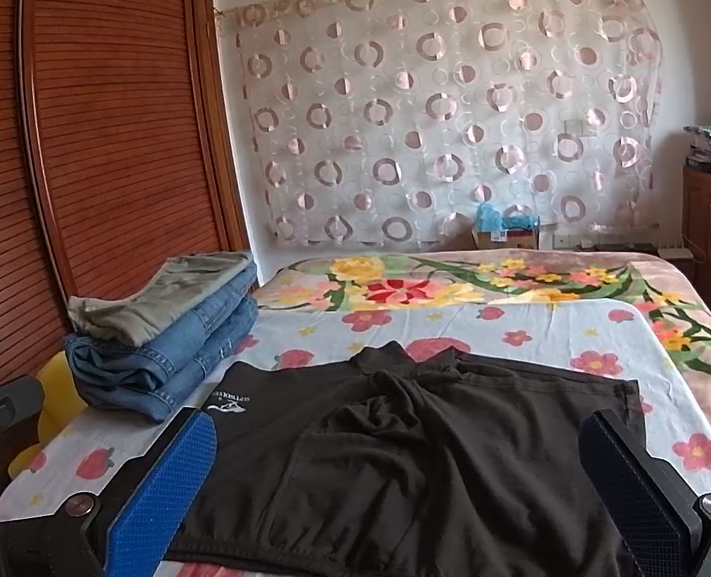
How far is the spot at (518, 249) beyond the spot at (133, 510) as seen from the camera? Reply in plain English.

That's about 1.40 meters.

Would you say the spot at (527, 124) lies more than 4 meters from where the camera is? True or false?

False.

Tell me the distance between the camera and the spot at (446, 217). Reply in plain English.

It's 2.11 meters away.

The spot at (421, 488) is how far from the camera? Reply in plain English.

The spot at (421, 488) sits about 0.25 meters away.

